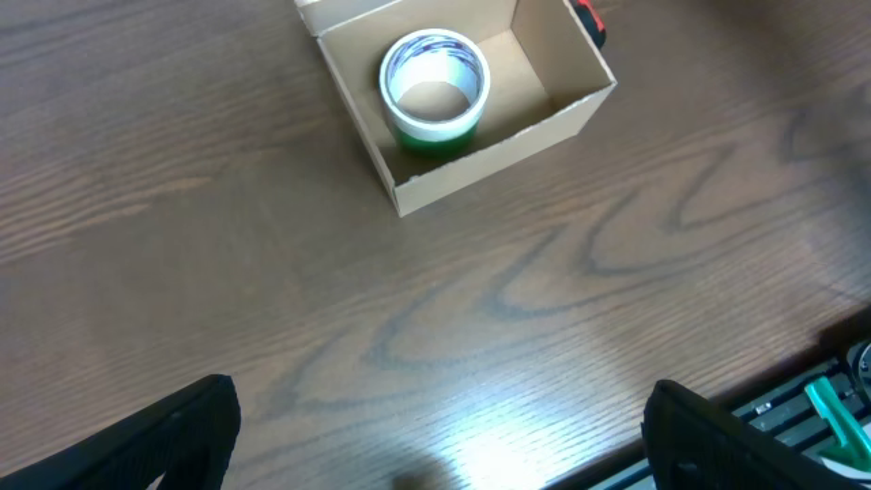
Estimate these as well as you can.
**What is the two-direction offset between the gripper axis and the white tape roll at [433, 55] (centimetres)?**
0.5cm to the left / 5.2cm up

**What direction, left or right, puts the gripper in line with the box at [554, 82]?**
right

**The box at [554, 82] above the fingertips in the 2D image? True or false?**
true

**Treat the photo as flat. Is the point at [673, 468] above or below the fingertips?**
below

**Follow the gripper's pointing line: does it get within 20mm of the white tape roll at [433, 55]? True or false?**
false

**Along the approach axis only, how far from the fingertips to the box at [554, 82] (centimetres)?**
approximately 37.0cm

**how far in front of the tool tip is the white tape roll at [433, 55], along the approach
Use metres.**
approximately 0.351m

